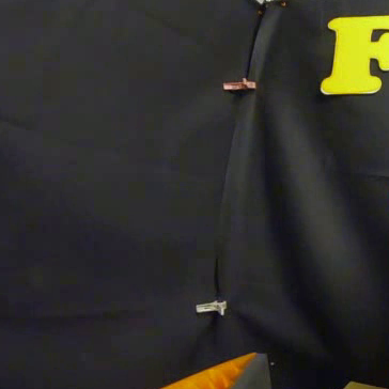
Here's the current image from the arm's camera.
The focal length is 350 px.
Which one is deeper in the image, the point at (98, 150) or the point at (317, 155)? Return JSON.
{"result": "point at (317, 155)"}
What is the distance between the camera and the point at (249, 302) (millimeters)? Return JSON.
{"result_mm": 968}
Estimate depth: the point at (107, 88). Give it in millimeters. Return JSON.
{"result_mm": 678}
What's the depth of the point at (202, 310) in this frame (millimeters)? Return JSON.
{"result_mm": 866}
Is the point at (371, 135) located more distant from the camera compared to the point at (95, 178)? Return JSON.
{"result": true}
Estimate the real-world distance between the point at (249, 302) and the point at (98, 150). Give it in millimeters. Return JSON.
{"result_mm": 645}
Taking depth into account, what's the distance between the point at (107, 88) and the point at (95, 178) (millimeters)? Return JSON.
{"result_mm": 206}
